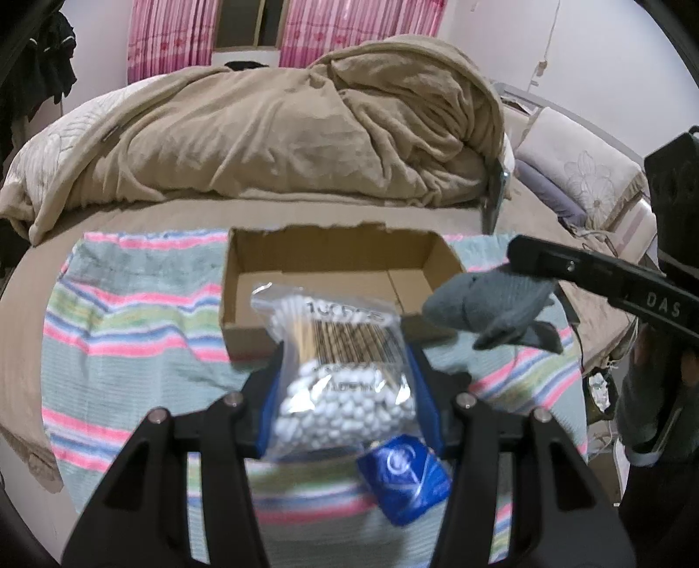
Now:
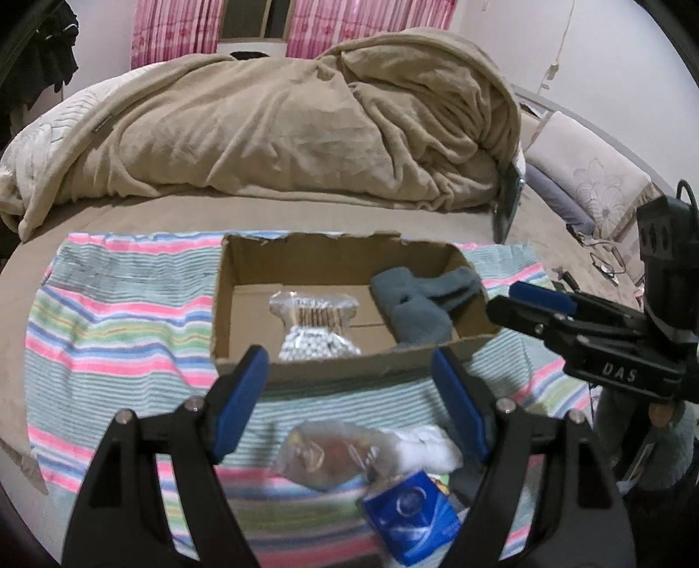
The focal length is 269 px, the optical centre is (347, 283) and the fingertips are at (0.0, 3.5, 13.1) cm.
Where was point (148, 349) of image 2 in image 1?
[161, 331]
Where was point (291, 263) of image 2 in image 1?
[289, 253]
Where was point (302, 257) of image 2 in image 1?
[299, 247]
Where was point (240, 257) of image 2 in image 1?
[244, 247]
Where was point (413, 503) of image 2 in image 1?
[403, 460]
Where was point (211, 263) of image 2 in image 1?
[217, 256]
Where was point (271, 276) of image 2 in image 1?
[272, 264]
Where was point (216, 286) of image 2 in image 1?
[222, 273]
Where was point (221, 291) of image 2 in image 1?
[227, 276]
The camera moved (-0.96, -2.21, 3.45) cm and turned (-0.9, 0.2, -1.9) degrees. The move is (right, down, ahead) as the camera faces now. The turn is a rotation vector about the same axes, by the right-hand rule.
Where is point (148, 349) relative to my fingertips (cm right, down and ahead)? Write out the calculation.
Match in image 1: (161, 331)
Lens distortion: too large to triangulate
Estimated depth ≈ 19.5 cm
Right of the camera ≈ -18.7 cm
Down from the camera ≈ 6.2 cm
From the fingertips = (right, down, depth) − fingertips = (-18.7, 6.2, 19.5) − (0.0, 3.5, 13.1) = (-18.7, 2.7, 6.4) cm
Would closing now pinch that exact spot? no
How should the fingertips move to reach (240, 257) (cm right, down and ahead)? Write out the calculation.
Match in image 1: (244, 247)
Lens distortion: small
With the camera's turn undone = (244, 247) rotated by (0.9, -0.2, 1.9) degrees = (244, 239)
Shift in y = 239 − 257 = -18 px
Pixels from centre = 239 − 283 = -44 px
Depth = (focal length × move down − pixels from centre × move ahead) ÷ shift = (269 × (-2.21) − (-44) × 3.45) ÷ (-18) = (-594.49 − (-151.8)) ÷ (-18) = -442.69 ÷ (-18) = 24.6 cm
Right of the camera ≈ -10.4 cm
Down from the camera ≈ -2.5 cm
From the fingertips = (right, down, depth) − fingertips = (-10.4, -2.5, 24.6) − (0.0, 3.5, 13.1) = (-10.4, -6.0, 11.5) cm
Would closing now pinch that exact spot? no
